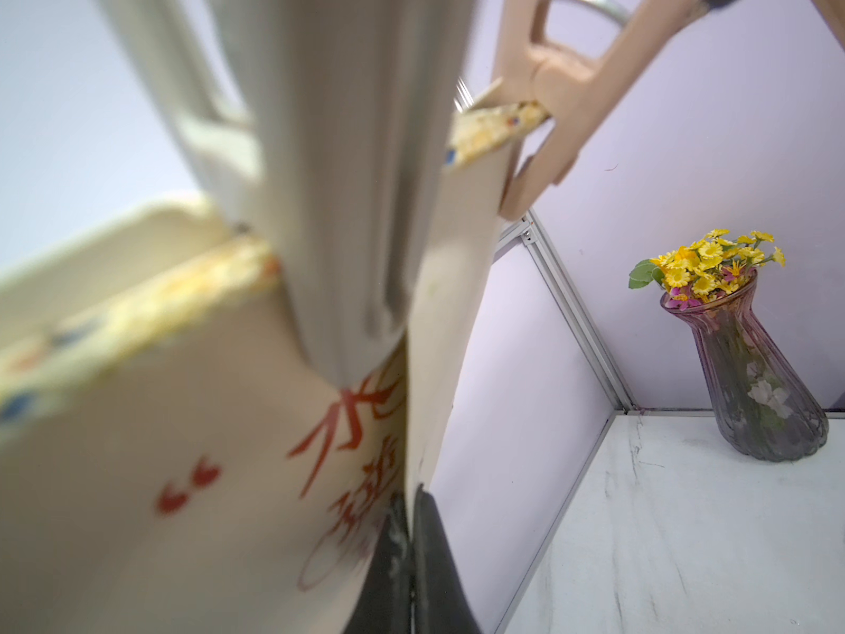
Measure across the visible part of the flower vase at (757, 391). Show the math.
Real span ≈ 20.8 cm
Opposite edges: (715, 300), (789, 459)
Apparent span = √((789 - 715)² + (459 - 300)²) = 175 px
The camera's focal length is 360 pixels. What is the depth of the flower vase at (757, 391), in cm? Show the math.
Depth = focal length × real span / apparent span = 360 × 20.8 / 175 = 42.8 cm
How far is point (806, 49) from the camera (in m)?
0.359
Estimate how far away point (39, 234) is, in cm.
30.8
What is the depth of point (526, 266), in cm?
64.1
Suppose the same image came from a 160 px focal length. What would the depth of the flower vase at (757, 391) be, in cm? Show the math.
Depth = focal length × real span / apparent span = 160 × 20.8 / 175 = 19.0 cm
